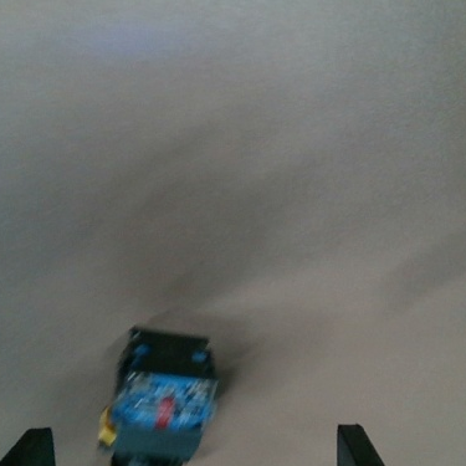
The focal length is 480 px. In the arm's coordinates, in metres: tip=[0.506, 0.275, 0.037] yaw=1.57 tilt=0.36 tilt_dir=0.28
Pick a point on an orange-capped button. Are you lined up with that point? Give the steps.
Orange-capped button: pixel (154, 426)
Spot straight below the gripper: (193, 402)
Offset right in the picture ≈ -0.015 m
Offset up in the picture ≈ -0.009 m
Picture right, in the arm's axes = (cos(yaw), sin(yaw)) = (cos(1.57), sin(1.57)) = (0.001, 1.000)
Picture up, in the arm's axes = (-sin(yaw), cos(yaw)) = (-1.000, 0.001)
Move = offset right * picture right + offset up * picture up = -0.015 * (0.001, 1.000) + (-0.009) * (-1.000, 0.001) = (0.009, -0.015) m
Target = tip + move = (0.506, 0.275) + (0.009, -0.015) = (0.515, 0.260) m
Distance to move = sqrt(0.009^2 + (-0.015)^2) = 0.017 m
Lined up (within 0.02 m)? 0.017 < 0.02, so yes
